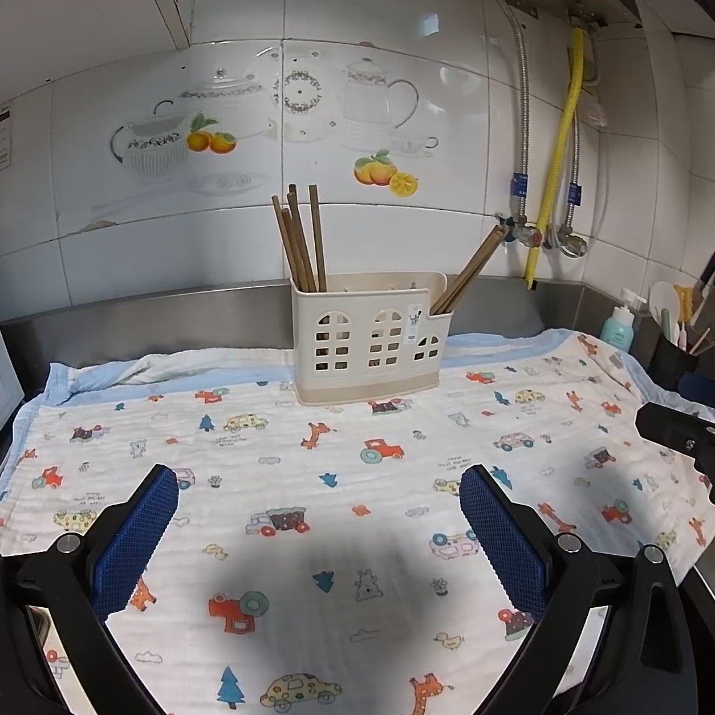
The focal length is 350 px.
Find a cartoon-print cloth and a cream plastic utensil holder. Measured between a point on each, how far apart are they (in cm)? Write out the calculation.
Cartoon-print cloth: at (319, 590), depth ≈ 22.5 cm
Cream plastic utensil holder: at (366, 341), depth ≈ 39.1 cm
Gap across the image ≈ 20.3 cm
Depth gap = 39.1 - 22.5 = 16.6 cm
Total distance = √(gap across the image² + depth gap²) = √(20.3² + 16.6²) = 26.2 cm
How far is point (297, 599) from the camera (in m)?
0.22
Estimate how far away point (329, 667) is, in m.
0.17
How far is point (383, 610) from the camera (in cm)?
20.9
